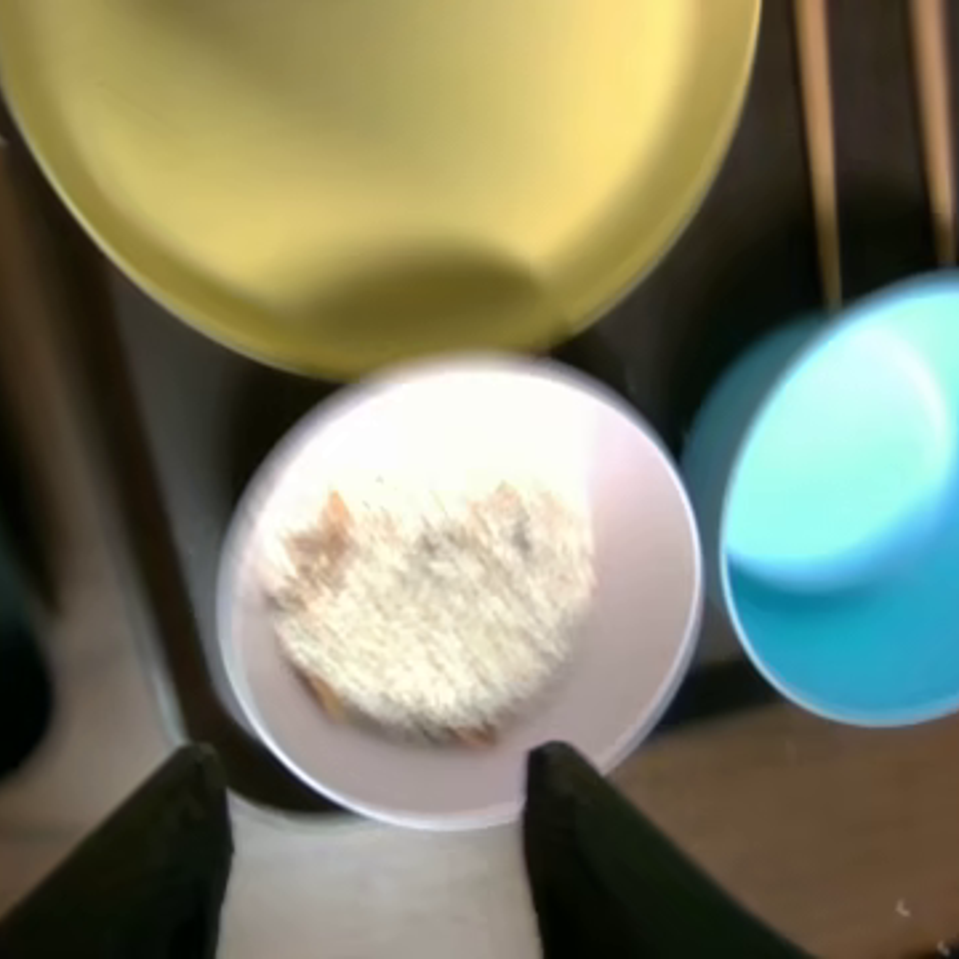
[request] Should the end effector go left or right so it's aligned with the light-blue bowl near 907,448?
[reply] Right
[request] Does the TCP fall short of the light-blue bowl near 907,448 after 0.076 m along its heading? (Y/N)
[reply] Y
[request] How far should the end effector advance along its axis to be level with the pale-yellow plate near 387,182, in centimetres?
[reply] 16.3 cm
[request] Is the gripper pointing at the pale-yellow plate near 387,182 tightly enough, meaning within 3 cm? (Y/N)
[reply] N
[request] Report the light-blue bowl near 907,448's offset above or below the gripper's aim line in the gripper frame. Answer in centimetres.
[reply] Down: 3.4 cm
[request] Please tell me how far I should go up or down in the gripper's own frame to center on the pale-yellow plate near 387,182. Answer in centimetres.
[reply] Up: 4.3 cm
